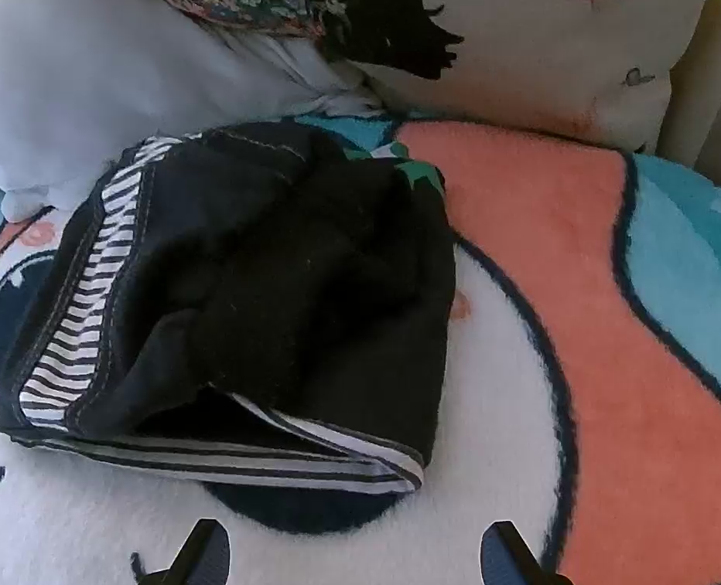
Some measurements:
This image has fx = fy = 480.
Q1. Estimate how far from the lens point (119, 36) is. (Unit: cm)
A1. From where the picture was taken, point (119, 36) is about 21.9 centimetres away.

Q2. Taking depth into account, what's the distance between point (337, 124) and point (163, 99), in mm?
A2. Point (337, 124) and point (163, 99) sit about 104 millimetres from each other.

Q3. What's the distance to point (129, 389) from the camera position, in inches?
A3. The z-distance from the camera to point (129, 389) is 5.1 inches.

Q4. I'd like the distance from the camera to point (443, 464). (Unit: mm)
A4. From where the picture was taken, point (443, 464) is about 152 millimetres away.

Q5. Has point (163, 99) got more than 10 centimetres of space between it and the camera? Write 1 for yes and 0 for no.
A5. 1

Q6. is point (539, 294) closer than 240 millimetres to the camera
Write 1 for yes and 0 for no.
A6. 1

